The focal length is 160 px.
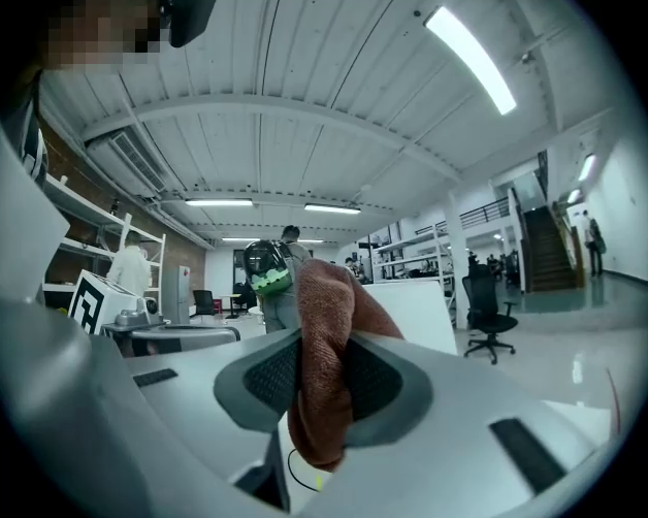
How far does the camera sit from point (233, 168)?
211.6 cm

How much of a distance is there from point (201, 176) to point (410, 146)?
329.7cm

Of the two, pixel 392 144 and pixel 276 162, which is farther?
pixel 276 162

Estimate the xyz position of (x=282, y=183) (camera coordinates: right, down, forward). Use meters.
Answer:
(-0.782, -1.414, 2.688)

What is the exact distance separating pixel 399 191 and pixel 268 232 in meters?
3.882

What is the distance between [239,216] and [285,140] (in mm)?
2798

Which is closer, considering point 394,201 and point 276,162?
point 276,162

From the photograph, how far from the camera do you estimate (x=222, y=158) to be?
1846 millimetres

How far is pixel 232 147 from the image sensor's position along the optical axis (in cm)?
168.5

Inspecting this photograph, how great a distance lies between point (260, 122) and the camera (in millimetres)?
1395

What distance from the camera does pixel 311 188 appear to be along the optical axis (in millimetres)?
2902

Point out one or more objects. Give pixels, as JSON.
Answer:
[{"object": "shade", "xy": [410, 302]}, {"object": "cloth", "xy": [323, 344]}]

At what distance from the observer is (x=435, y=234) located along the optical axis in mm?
2339

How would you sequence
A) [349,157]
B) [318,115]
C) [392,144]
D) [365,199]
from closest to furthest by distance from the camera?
[318,115] → [392,144] → [349,157] → [365,199]

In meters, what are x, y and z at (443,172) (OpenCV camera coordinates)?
(1.960, -1.400, 1.991)

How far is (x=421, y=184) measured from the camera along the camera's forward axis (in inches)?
105.41

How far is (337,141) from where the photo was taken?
179.3 centimetres

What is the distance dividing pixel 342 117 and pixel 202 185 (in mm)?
2698
